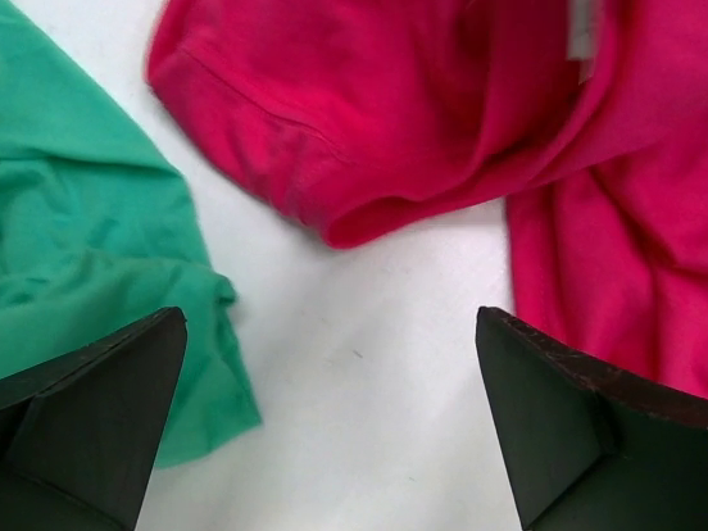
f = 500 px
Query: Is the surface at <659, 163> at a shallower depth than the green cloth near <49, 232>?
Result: yes
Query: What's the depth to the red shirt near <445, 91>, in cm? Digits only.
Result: 20.5
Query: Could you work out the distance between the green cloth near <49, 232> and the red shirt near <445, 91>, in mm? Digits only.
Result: 192
